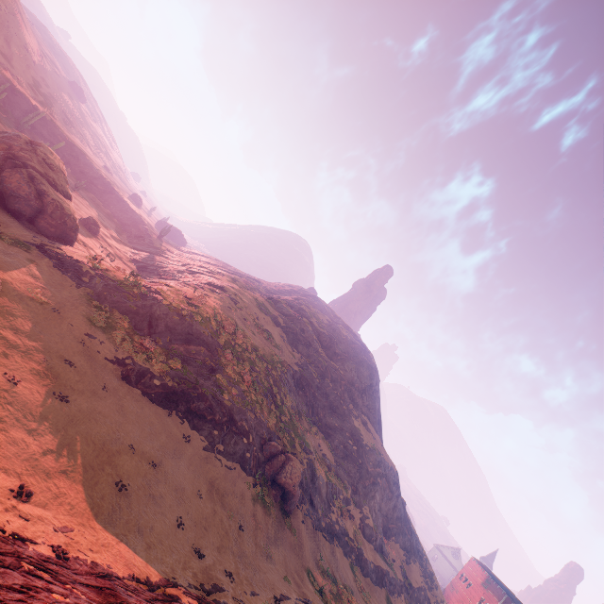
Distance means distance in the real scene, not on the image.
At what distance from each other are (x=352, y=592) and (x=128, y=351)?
2814 cm

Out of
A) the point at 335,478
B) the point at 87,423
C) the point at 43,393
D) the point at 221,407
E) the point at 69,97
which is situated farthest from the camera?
the point at 69,97

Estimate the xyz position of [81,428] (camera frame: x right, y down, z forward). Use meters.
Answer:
(-10.03, 5.78, 13.74)

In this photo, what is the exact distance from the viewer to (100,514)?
11.4 m

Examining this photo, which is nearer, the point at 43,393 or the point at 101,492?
the point at 101,492

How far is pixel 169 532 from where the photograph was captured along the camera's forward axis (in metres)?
13.6

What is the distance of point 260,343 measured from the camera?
128 ft

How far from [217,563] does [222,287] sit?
106 feet

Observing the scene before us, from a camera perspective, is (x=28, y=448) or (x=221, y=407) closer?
(x=28, y=448)

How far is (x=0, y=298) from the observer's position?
1530cm

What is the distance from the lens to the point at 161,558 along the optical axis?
11945 millimetres

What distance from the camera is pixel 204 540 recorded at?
15.2m

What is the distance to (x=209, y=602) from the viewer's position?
11.4 metres

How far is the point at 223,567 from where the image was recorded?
14625 millimetres

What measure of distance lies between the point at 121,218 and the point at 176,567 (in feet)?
217

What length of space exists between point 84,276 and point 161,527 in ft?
59.2

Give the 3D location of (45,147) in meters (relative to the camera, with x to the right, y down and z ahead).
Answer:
(-23.04, -13.88, 27.16)

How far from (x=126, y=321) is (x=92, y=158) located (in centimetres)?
6436

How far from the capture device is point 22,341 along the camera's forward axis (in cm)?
1447

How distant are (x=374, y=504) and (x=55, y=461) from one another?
136 feet

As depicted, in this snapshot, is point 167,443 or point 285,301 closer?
point 167,443

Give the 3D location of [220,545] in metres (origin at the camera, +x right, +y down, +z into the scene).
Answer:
(-4.32, 12.91, 15.98)

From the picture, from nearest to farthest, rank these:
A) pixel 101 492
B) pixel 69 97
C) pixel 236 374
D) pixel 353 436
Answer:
pixel 101 492
pixel 236 374
pixel 353 436
pixel 69 97
